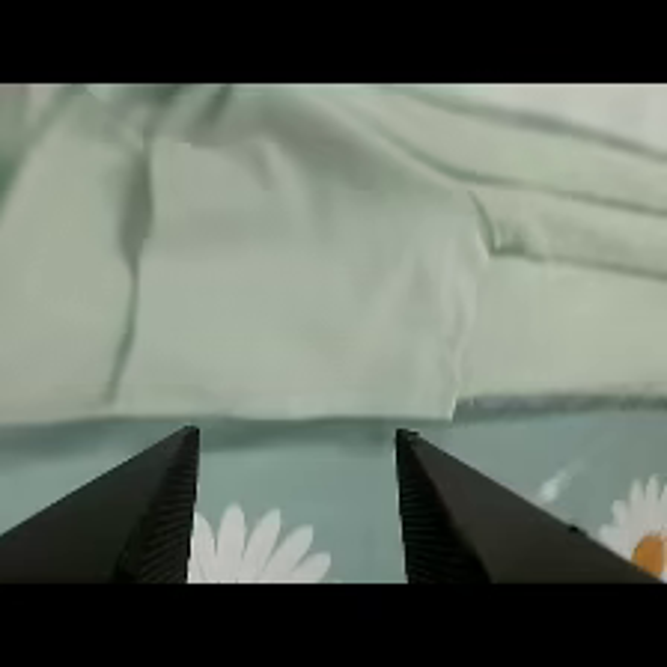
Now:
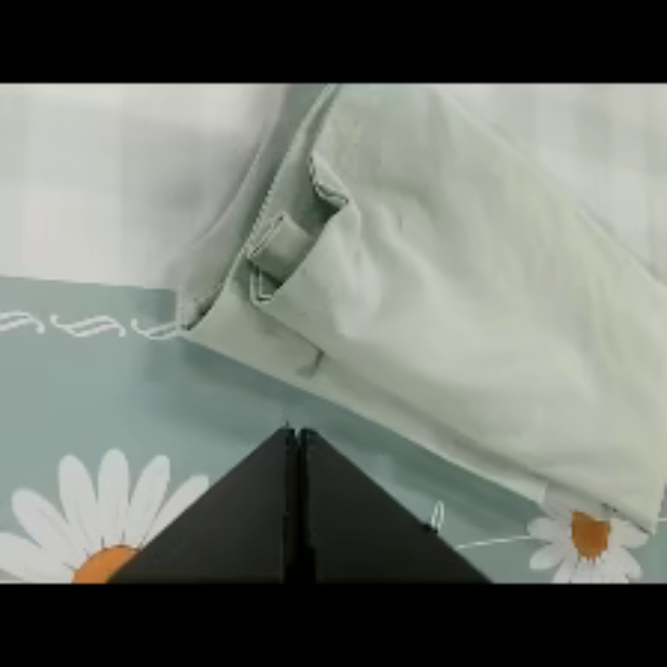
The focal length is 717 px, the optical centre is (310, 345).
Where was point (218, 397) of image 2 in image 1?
[338, 470]
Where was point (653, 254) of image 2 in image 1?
out of view
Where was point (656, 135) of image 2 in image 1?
out of view
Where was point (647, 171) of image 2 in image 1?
out of view
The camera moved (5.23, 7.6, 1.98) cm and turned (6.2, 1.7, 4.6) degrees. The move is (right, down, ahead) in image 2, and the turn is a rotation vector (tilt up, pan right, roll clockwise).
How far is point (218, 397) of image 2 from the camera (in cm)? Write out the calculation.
Match in image 1: (338, 470)
Lens distortion: small
Without the rotation = (338, 470) rotated by (-6.2, -1.7, -4.6) degrees = (330, 550)
Shift in y = 550 - 397 = 153 px
Pixels from centre = 550 - 345 = 205 px
Depth = (focal length * move down - pixels from centre * move ahead) / shift = (717 * 7.6 - 205 * 1.98) / 153 = (5449.2 - 405.9) / 153 = 5043.3 / 153 = 33.0 cm
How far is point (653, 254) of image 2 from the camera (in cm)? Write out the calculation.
Match in image 1: out of view, so can't triangulate
Depth ≈ 51.3 cm
